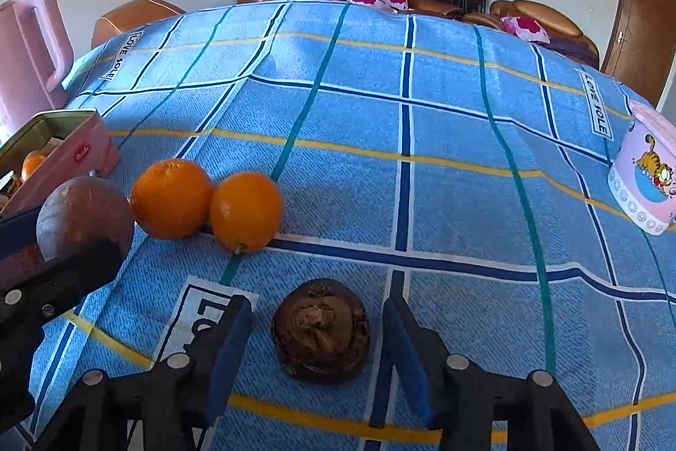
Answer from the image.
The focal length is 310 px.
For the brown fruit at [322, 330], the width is 0.03 metres.
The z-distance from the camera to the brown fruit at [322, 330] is 0.10 metres.
